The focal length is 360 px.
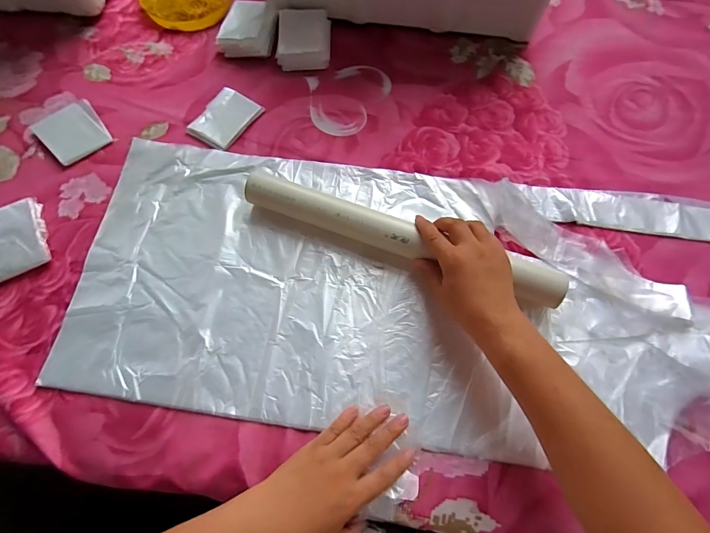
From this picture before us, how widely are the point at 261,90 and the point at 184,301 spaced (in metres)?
0.303

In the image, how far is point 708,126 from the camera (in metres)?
0.461

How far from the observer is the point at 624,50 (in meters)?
0.507

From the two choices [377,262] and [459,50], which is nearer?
[377,262]

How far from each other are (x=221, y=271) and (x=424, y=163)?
0.906 feet

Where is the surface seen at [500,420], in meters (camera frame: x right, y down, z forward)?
(0.143, 0.151, 0.343)

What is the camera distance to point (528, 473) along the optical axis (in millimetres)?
323

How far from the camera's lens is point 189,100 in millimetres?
490

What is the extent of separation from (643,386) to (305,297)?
0.355 meters

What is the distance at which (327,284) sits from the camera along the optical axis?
0.399 m

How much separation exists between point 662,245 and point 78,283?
66.4 cm

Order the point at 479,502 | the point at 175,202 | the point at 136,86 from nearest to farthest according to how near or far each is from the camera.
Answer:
the point at 479,502 → the point at 175,202 → the point at 136,86

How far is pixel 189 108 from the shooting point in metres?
0.487

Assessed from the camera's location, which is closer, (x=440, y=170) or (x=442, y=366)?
(x=442, y=366)

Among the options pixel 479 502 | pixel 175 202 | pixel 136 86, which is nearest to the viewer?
pixel 479 502

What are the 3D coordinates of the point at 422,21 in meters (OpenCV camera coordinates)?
(0.098, -0.349, 0.517)

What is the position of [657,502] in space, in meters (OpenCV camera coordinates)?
(0.201, 0.157, 0.229)

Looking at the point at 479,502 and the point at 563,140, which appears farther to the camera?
the point at 563,140

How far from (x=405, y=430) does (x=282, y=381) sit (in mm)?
131

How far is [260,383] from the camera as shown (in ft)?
1.198

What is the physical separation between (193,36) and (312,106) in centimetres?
21.4

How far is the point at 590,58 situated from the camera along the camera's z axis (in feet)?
1.661

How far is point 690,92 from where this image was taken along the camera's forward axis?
0.480 metres
